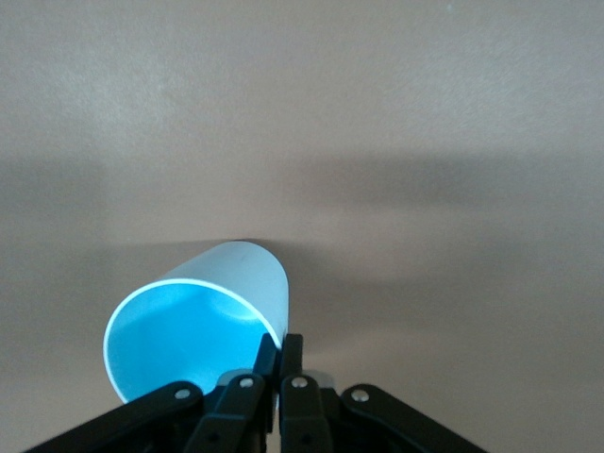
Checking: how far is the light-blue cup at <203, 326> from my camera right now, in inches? 8.7 in
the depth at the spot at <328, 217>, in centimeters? 22.5 cm
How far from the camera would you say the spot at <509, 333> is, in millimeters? 252 mm
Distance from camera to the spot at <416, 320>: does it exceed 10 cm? Yep
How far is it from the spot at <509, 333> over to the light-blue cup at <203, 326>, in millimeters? 206 mm
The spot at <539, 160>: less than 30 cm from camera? Yep
